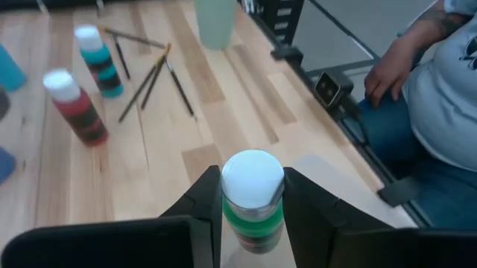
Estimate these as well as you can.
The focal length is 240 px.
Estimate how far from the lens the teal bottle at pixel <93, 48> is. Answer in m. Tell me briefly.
The teal bottle at pixel <93, 48> has a depth from the camera of 0.301 m.

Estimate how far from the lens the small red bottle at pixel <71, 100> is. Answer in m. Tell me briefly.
The small red bottle at pixel <71, 100> has a depth from the camera of 0.251 m.

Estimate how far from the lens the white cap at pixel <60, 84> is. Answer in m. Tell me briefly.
The white cap at pixel <60, 84> has a depth from the camera of 0.236 m.

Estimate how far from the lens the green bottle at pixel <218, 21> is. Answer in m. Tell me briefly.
The green bottle at pixel <218, 21> has a depth from the camera of 0.410 m.

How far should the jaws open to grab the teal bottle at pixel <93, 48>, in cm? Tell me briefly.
The teal bottle at pixel <93, 48> is roughly 3.1 cm across.

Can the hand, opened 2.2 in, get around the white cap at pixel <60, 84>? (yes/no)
yes

